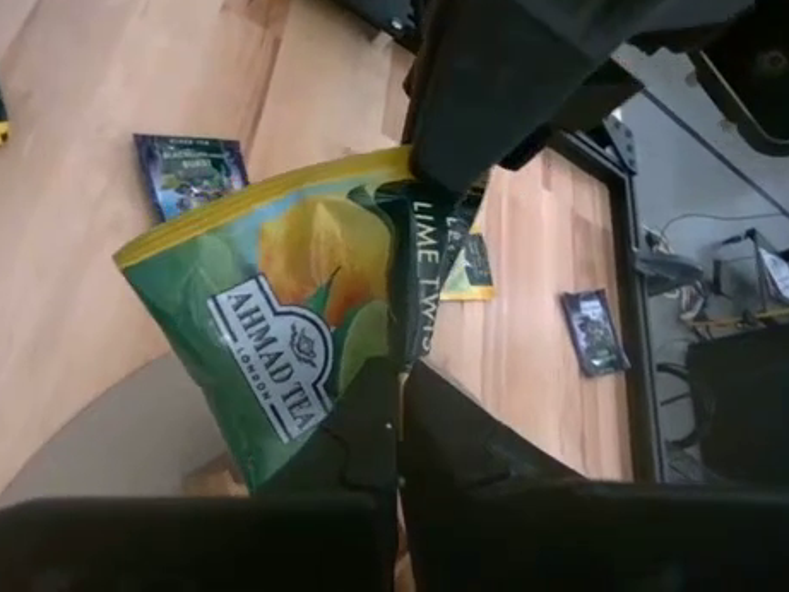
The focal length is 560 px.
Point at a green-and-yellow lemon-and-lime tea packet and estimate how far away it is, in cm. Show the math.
Pixel: (284, 281)
Endpoints: (187, 368), (454, 211)
Size in pixels = √((454 − 187)² + (368 − 211)²) = 310 px
Actual size ≈ 6.2 cm
Depth = focal length × actual size / size in pixels = 560 × 6.2 / 310 = 11.2 cm
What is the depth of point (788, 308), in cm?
259.3
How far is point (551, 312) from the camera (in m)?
0.47
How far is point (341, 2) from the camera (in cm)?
42.7
